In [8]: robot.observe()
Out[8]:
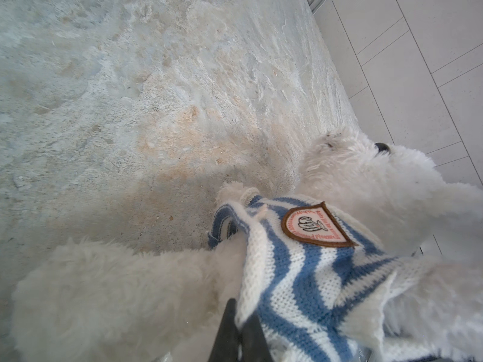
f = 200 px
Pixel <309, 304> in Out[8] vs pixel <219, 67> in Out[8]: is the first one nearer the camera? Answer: Yes
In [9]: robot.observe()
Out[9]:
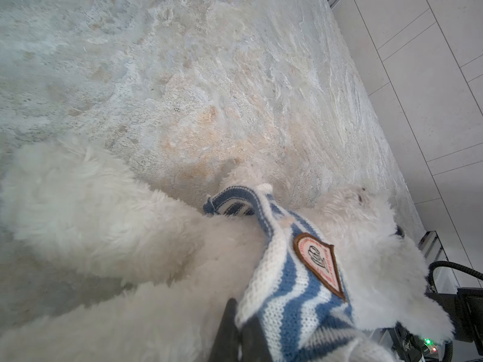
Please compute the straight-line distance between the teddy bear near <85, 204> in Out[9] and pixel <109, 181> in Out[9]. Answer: 16mm
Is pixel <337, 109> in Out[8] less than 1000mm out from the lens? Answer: Yes
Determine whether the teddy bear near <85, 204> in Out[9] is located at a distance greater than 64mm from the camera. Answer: Yes
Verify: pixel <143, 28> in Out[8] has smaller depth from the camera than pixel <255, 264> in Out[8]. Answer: No
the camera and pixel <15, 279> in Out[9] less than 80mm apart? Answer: No
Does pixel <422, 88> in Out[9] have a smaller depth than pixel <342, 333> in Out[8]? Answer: No
